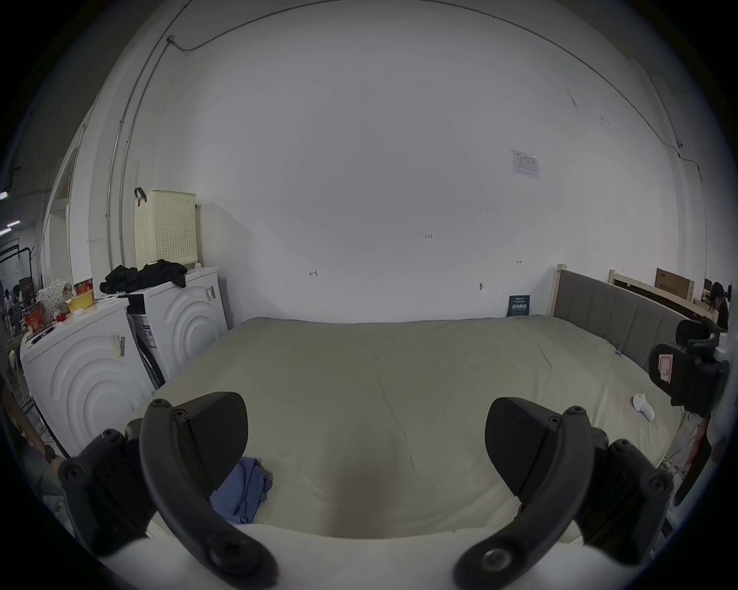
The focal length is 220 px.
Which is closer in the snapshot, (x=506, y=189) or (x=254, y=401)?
(x=254, y=401)

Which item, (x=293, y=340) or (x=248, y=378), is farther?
(x=293, y=340)

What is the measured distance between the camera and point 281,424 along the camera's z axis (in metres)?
0.485

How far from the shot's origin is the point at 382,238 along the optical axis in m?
1.147

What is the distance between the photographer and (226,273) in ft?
4.026

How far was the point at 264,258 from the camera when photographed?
3.926 feet

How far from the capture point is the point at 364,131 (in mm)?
989

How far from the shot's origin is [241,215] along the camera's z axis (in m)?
1.129

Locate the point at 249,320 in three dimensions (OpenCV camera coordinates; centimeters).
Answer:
(-71.5, 14.9, 116.6)

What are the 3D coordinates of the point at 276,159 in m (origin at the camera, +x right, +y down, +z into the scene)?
(-0.543, -0.794, 1.039)

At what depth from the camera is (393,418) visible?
521 mm

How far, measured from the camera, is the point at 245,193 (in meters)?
1.092

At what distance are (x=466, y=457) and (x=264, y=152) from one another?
5.337ft

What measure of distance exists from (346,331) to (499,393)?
0.732m

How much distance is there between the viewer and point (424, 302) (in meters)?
1.227

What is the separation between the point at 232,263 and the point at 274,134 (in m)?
0.849

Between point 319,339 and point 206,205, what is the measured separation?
1.184 meters

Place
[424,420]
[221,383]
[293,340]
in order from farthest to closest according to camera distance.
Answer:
1. [293,340]
2. [221,383]
3. [424,420]

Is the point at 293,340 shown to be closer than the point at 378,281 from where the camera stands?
Yes

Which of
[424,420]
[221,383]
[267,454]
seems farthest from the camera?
[221,383]

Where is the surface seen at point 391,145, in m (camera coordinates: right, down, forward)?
(0.120, -0.823, 1.009)

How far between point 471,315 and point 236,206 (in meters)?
1.601

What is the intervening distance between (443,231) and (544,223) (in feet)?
2.405
